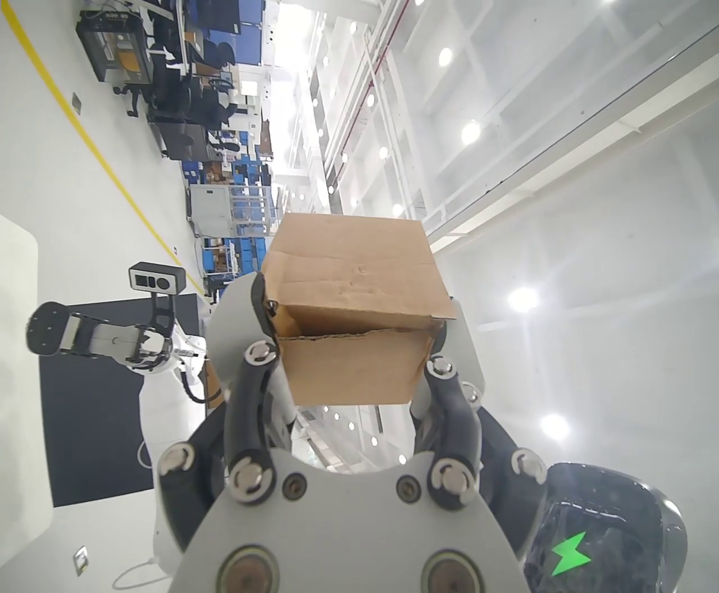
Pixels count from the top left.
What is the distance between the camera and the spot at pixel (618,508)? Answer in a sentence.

The distance between the lens and the spot at pixel (618,508) is 0.28 m.

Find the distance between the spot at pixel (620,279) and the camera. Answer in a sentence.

The photo places the spot at pixel (620,279) at a depth of 4.61 m.

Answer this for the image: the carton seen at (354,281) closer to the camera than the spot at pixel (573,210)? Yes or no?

yes

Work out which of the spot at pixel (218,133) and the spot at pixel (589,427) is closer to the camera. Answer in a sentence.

Of the spot at pixel (218,133) and the spot at pixel (589,427), the shallower in depth is the spot at pixel (218,133).

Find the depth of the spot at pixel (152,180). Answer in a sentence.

The spot at pixel (152,180) is at a depth of 3.48 m.

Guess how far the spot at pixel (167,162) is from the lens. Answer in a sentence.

Relative to the camera, the spot at pixel (167,162) sits at a depth of 4.31 m.

